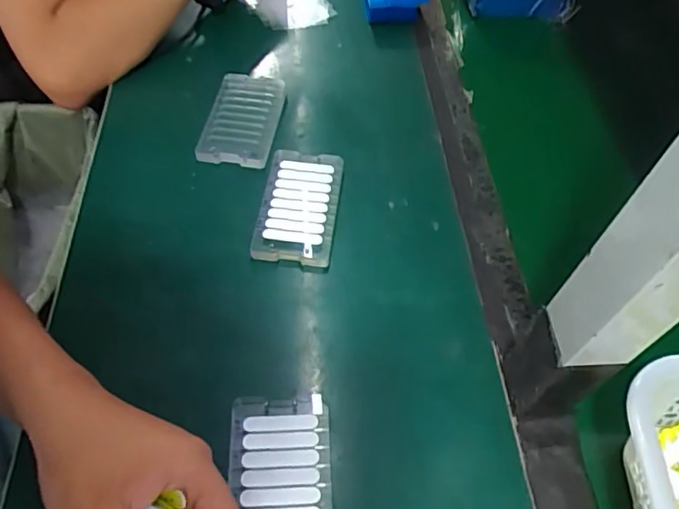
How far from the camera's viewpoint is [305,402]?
393 mm

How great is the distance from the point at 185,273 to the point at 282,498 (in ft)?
0.658

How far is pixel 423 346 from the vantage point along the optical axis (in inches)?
16.82

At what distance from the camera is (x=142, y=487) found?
0.931 ft

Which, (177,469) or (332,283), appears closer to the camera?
(177,469)

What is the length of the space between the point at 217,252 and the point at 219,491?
22.9 cm

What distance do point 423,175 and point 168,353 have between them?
28.4cm

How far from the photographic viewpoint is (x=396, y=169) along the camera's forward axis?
53.6 cm

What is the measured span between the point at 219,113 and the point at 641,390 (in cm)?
44.4

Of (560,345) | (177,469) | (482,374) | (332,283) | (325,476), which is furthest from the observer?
(332,283)

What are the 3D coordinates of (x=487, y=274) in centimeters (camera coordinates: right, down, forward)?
(12.7, 1.7, 47.5)

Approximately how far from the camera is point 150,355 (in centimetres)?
41.9

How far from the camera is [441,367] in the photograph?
41.9 centimetres

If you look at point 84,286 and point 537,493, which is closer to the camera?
point 537,493

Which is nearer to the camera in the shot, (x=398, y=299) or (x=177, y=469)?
(x=177, y=469)

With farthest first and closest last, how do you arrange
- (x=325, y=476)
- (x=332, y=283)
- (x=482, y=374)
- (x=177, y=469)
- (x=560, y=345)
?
1. (x=332, y=283)
2. (x=482, y=374)
3. (x=325, y=476)
4. (x=560, y=345)
5. (x=177, y=469)

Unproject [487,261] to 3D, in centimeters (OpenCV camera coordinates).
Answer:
(12.9, 0.6, 48.3)

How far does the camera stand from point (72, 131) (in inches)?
30.34

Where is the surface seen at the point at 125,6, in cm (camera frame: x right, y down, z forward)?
(-22.9, -26.5, 58.8)

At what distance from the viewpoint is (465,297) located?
45.6 centimetres

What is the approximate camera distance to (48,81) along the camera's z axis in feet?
1.864

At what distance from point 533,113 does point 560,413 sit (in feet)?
1.698

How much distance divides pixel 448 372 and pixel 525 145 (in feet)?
1.700
